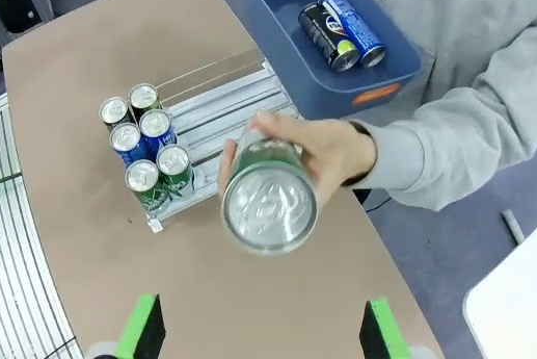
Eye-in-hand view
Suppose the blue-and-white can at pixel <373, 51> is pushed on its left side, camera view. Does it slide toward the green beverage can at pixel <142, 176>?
No.
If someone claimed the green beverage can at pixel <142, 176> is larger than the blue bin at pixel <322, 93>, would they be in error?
Yes.
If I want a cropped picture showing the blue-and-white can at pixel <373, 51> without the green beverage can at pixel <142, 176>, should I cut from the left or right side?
Left.
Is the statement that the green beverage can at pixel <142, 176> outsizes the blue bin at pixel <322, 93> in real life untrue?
Yes.
